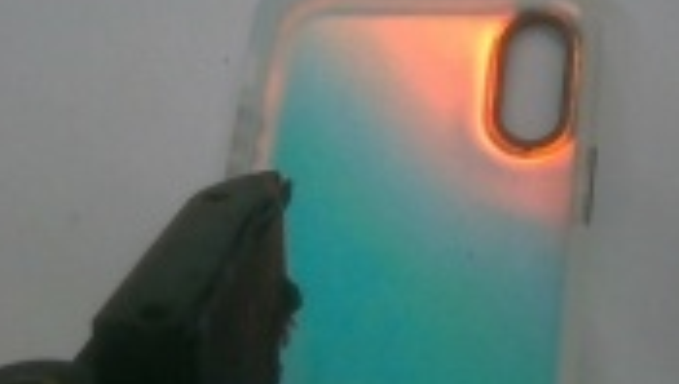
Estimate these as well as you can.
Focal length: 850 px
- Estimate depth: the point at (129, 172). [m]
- 0.197 m
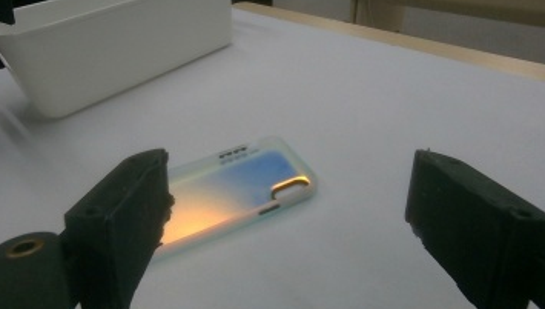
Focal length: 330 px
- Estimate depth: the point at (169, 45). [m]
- 0.393 m
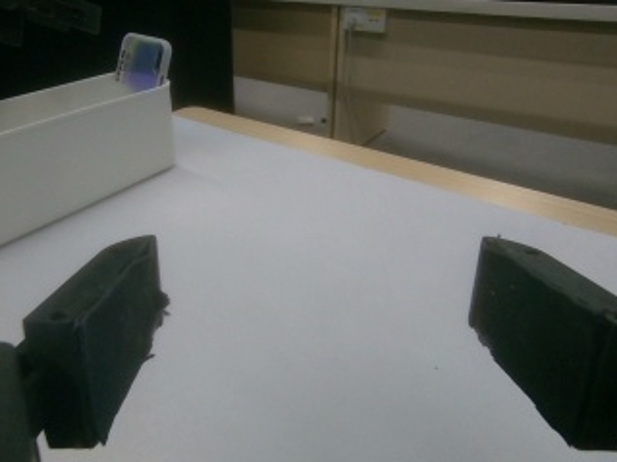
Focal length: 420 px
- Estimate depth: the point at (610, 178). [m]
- 2.029 m
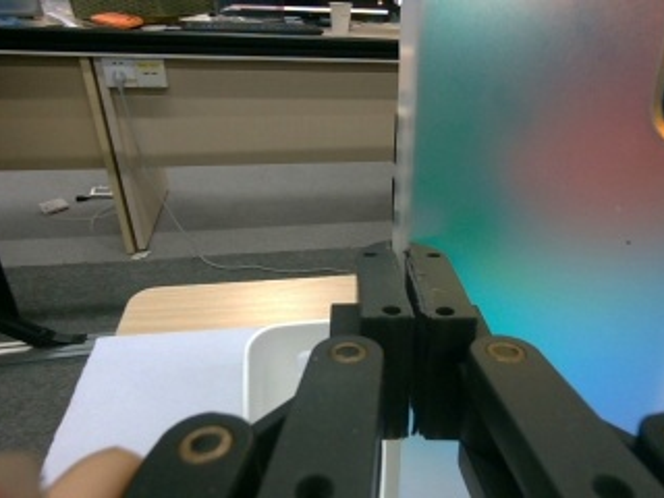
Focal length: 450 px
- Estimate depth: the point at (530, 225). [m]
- 0.132 m
